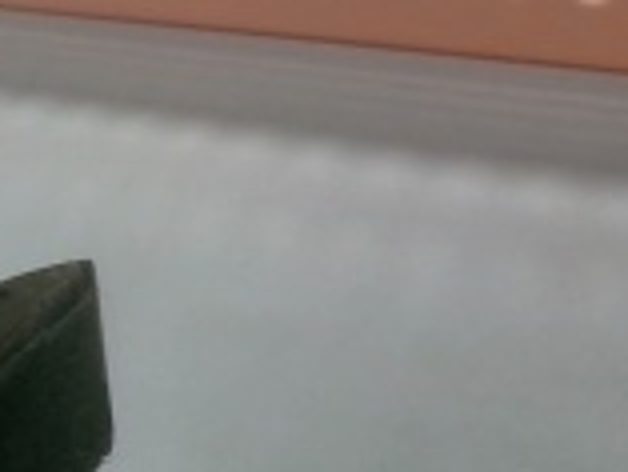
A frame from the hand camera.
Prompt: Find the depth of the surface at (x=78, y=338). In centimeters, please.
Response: Roughly 9.0 cm.

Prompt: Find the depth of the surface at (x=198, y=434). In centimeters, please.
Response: Roughly 13.8 cm.

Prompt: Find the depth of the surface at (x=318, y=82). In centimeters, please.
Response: Roughly 18.9 cm.

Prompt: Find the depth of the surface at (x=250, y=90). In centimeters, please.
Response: Roughly 19.4 cm.

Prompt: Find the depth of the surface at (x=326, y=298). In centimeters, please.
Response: Roughly 15.0 cm.

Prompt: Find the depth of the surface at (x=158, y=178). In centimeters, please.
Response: Roughly 18.1 cm.

